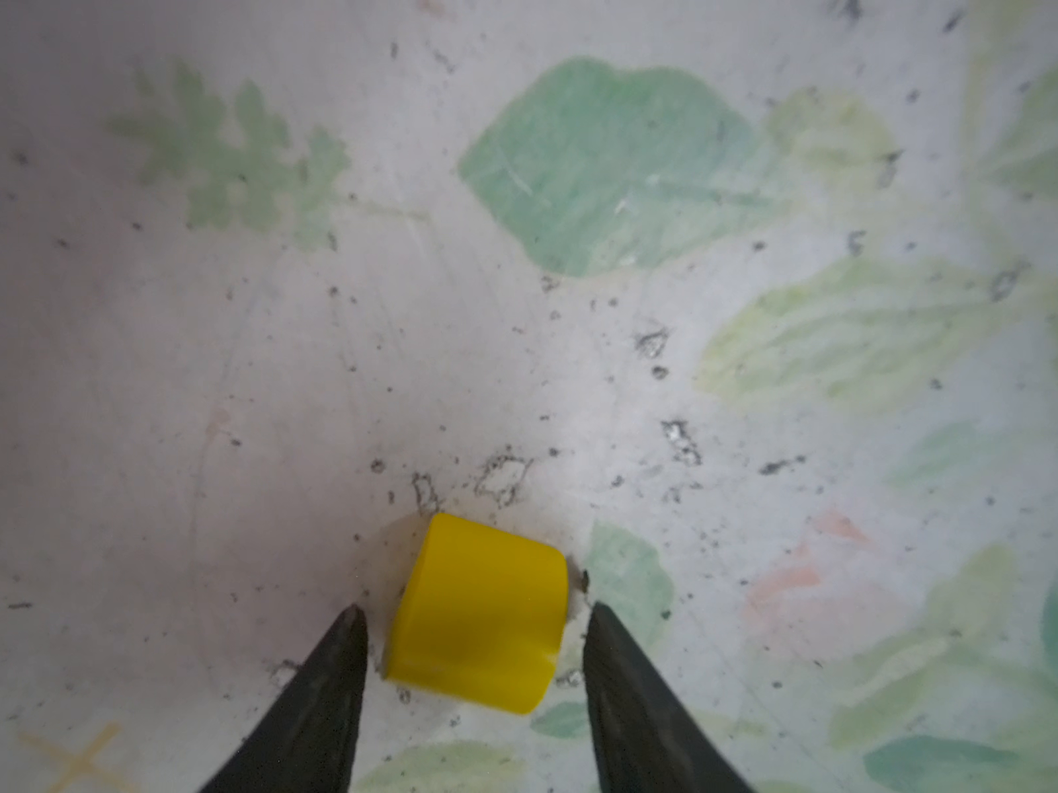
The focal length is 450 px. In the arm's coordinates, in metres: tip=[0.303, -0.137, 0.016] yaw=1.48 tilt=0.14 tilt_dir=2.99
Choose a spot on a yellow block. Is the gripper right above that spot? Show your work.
Yellow block: pixel (478, 617)
Where the gripper would land: (474, 639)
Gap right in the picture ~ 0.001 m
Gap up in the picture ~ 0.013 m
Picture right, in the arm's axes = (cos(yaw), sin(yaw)) = (cos(1.48), sin(1.48)) = (0.091, 0.996)
Picture up, in the arm's axes = (-sin(yaw), cos(yaw)) = (-0.996, 0.091)
Move = gap right * picture right + gap up * picture up = 0.001 * (0.091, 0.996) + 0.013 * (-0.996, 0.091) = (-0.013, 0.002) m
Goal = tip + move = (0.303, -0.137) + (-0.013, 0.002) = (0.290, -0.135) m
Distance to move = sqrt((-0.013)**2 + 0.002**2) = 0.013 m
Lined up (within 0.02 m)? 0.013 < 0.02, so yes
